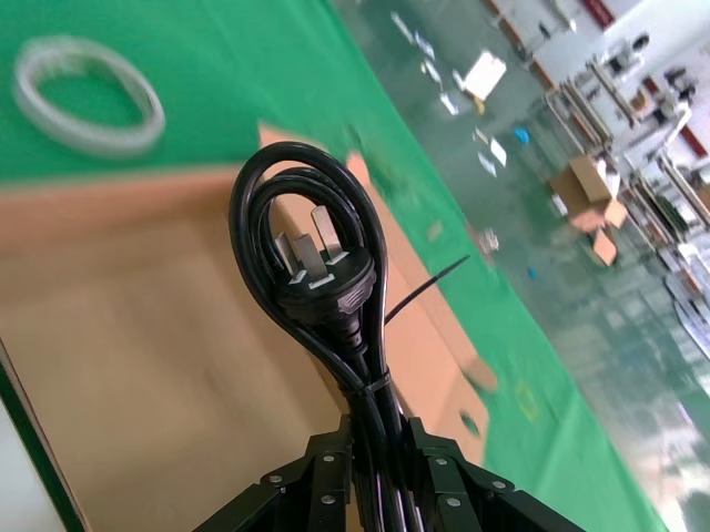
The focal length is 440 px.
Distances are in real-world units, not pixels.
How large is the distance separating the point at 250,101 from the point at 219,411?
12.50 inches

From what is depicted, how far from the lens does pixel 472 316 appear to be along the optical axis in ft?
1.738

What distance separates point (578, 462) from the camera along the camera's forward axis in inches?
20.88

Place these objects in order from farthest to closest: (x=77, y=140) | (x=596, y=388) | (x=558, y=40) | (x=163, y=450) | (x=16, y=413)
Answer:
(x=558, y=40) → (x=596, y=388) → (x=77, y=140) → (x=163, y=450) → (x=16, y=413)

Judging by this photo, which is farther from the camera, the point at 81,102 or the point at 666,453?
the point at 666,453

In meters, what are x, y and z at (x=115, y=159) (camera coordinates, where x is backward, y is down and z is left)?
(-0.308, -0.078, 0.172)

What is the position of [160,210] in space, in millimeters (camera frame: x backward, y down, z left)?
(-287, -39, 131)

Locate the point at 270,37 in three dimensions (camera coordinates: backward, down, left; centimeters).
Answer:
(-53.8, -28.9, 10.9)

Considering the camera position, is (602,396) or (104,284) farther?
(602,396)

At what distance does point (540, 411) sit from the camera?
53.1 cm

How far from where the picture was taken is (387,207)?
0.524 meters

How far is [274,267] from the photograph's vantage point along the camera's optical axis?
0.434 ft

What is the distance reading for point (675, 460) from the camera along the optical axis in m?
3.180

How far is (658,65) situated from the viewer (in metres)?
5.703

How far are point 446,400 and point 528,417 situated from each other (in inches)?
7.32

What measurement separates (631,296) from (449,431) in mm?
4883

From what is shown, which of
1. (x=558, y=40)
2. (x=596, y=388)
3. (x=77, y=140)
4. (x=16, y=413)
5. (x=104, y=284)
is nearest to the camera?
(x=16, y=413)

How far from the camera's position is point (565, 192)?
379.2 cm

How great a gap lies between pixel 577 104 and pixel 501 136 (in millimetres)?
2517

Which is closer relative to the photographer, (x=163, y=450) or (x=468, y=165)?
(x=163, y=450)

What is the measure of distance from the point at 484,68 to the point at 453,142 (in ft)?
2.986

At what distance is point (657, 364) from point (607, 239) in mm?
1217

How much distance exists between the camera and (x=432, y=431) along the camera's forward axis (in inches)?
12.36
